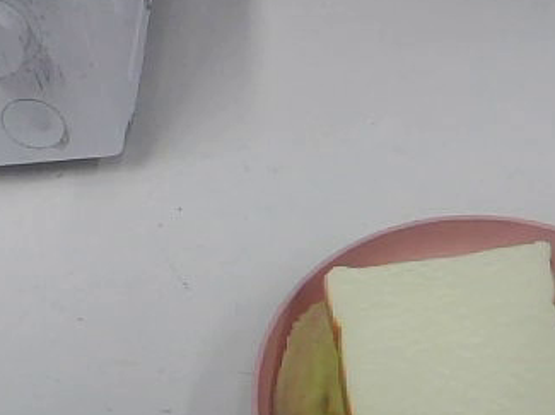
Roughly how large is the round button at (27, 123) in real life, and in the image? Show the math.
Physical size ≈ 3.5 cm
Opposite edges: (2, 123), (64, 123)
Size in pixels = 64 - 2 = 62 px
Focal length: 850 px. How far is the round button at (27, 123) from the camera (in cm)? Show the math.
Depth = focal length * physical size / size in pixels = 850 * 3.5 / 62 = 48.0 cm
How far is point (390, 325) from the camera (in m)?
0.381
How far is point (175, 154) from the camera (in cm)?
54.9
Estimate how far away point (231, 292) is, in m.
0.471
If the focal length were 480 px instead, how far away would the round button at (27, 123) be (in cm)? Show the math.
Depth = focal length * physical size / size in pixels = 480 * 3.5 / 62 = 27.1 cm
